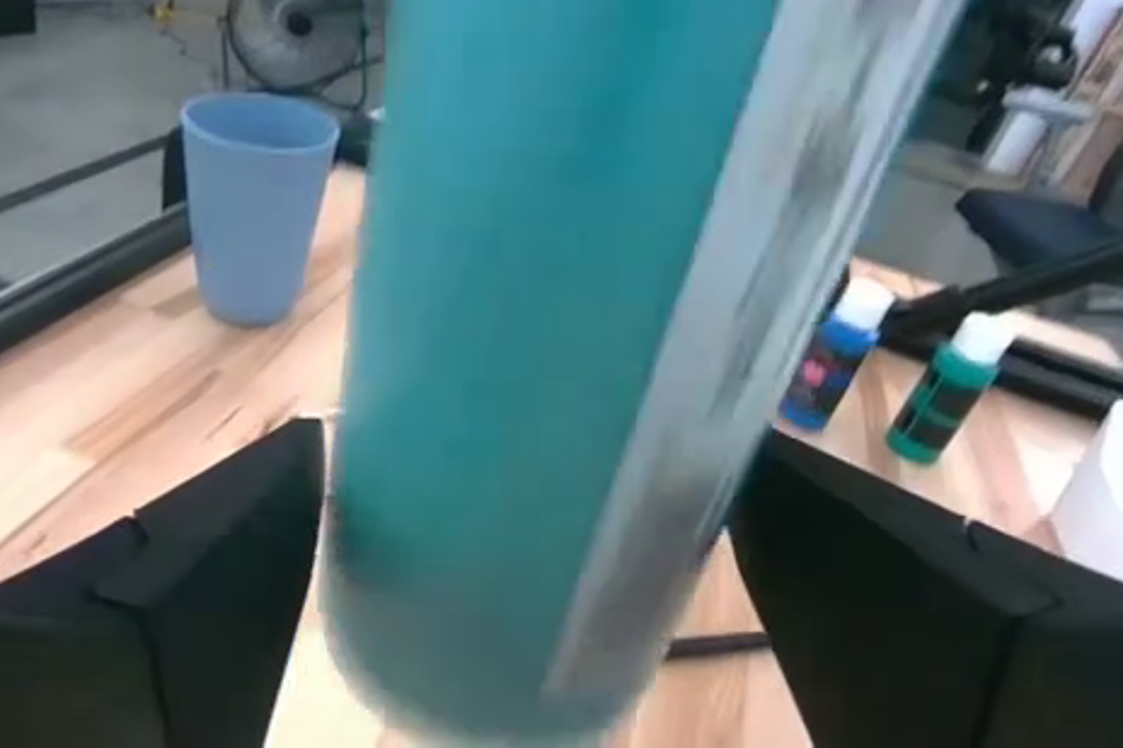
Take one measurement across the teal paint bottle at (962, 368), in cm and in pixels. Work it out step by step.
Actual size ≈ 10.4 cm
Opposite edges: (900, 456), (999, 318)
Size in pixels = √((999 − 900)² + (456 − 318)²) = 170 px
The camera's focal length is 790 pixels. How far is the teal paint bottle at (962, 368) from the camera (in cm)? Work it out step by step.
Distance from the camera = focal length × actual size / size in pixels = 790 × 10.4 / 170 = 48.3 cm
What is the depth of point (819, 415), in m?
0.505
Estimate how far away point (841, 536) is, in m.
0.079
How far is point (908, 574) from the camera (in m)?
0.069
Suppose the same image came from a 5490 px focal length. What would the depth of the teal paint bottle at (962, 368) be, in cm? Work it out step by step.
Distance from the camera = focal length × actual size / size in pixels = 5490 × 10.4 / 170 = 335.9 cm
